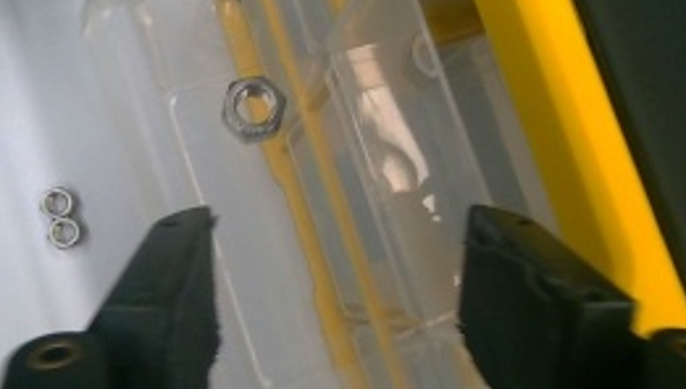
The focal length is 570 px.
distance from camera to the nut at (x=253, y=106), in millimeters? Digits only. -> 197
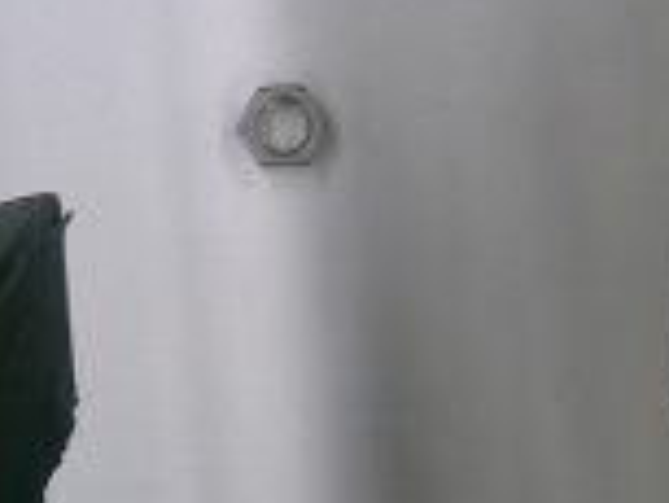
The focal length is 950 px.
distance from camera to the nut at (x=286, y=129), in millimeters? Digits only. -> 249
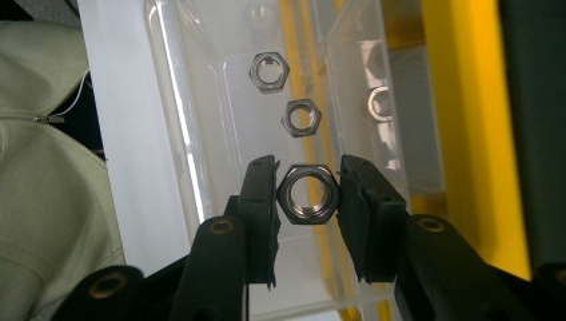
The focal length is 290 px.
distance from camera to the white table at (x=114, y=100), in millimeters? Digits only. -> 373
